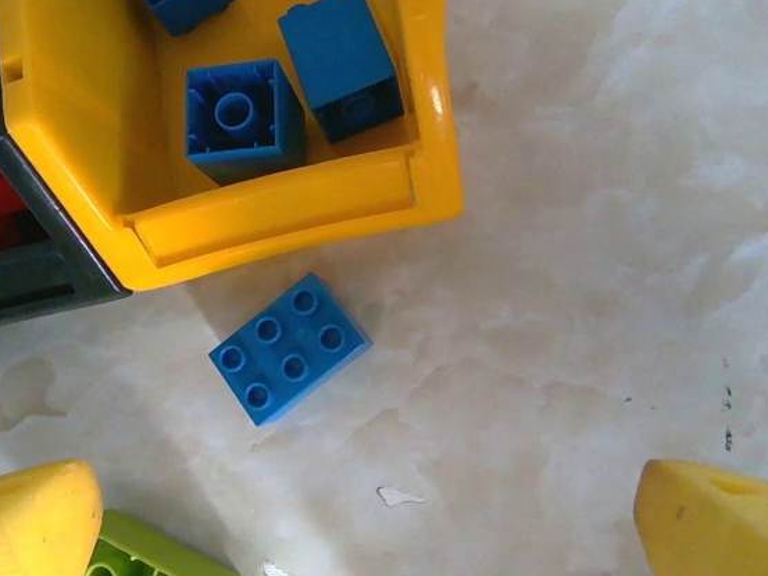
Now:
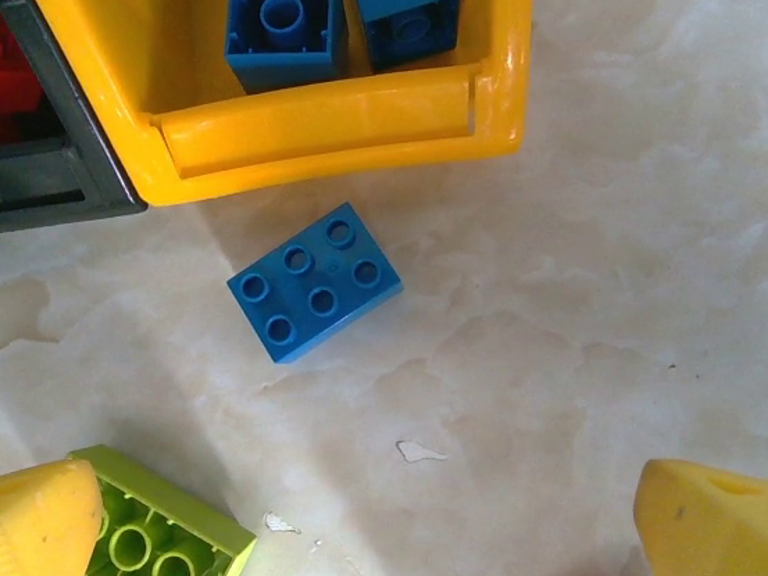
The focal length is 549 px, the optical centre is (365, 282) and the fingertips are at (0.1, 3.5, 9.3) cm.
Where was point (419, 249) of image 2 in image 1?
[385, 305]
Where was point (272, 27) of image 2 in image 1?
[226, 125]
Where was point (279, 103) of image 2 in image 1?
[238, 195]
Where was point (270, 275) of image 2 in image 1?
[246, 346]
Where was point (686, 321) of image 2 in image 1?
[638, 355]
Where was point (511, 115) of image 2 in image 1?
[447, 188]
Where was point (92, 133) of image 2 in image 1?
[74, 238]
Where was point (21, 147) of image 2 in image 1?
[15, 252]
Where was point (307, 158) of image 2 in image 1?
[269, 240]
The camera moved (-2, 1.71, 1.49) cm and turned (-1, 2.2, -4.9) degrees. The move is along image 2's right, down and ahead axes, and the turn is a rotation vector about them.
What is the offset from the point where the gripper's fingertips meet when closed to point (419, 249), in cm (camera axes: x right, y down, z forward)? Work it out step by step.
In image 1: (385, 305)
Lens distortion: small
Without the rotation = (385, 305) rotated by (1, -2.2, 4.9) degrees = (362, 296)
Disparity in x = 362 − 419 = -57 px
Pixels from centre = 362 − 365 = -3 px
Depth = (focal length × move right − pixels from centre × move ahead) / disparity = (549 × (-2) − (-3) × 1.49) / (-57) = (-1098 − (-4.47)) / (-57) = -1093.53 / (-57) = 19.2 cm
Right of the camera = (x − centre x) × depth / focal length = (419 − 365) × 19.2 / 549 = 1.9 cm
Down from the camera = (y − centre y) × depth / focal length = (249 − 282) × 19.2 / 549 = -1.2 cm
From the fingertips = (right, down, depth) − fingertips = (1.9, -1.2, 19.2) − (0.1, 3.5, 9.3) = (1.8, -4.7, 9.9) cm
If I closed now, would that point be between the fingertips? no
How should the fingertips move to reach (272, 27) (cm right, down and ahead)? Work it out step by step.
In image 1: (226, 125)
Lens distortion: small
Without the rotation = (226, 125) rotated by (1, -2.2, 4.9) degrees = (217, 101)
Disparity in y = 101 − 27 = 74 px
Pixels from centre = 101 − 282 = -181 px
Depth = (focal length × move down − pixels from centre × move ahead) / disparity = (549 × 1.71 − (-181) × 1.49) / 74 = (938.79 − (-269.69)) / 74 = 1208.48 / 74 = 16.3 cm
Right of the camera = (x − centre x) × depth / focal length = (272 − 365) × 16.3 / 549 = -2.8 cm
Down from the camera = (y − centre y) × depth / focal length = (27 − 282) × 16.3 / 549 = -7.6 cm
From the fingertips = (right, down, depth) − fingertips = (-2.8, -7.6, 16.3) − (0.1, 3.5, 9.3) = (-2.9, -11.1, 7.0) cm
If I closed now, would that point be between the fingertips? no
